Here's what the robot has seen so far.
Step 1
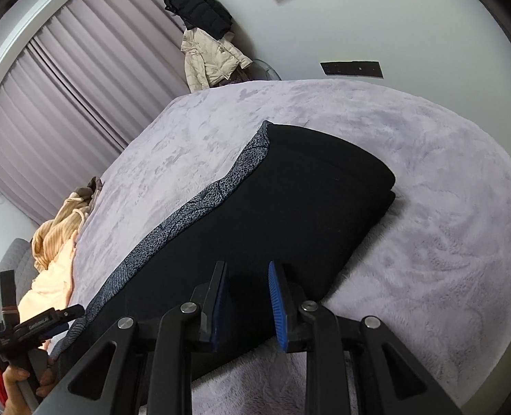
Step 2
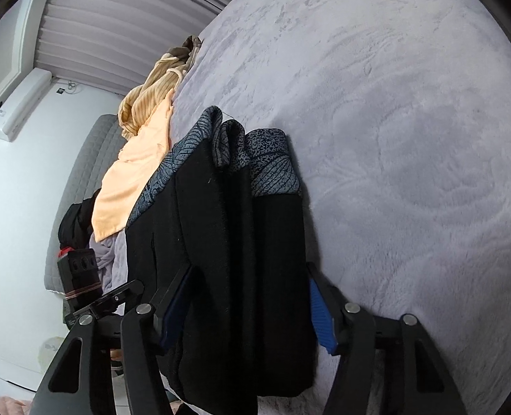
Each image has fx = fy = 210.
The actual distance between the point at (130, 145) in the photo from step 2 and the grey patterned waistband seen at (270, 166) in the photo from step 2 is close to 93 cm.
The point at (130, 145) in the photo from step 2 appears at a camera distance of 81 cm.
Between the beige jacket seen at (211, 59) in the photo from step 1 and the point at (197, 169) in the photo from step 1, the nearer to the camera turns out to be the point at (197, 169) in the photo from step 1.
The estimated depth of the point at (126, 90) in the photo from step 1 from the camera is 138 cm.
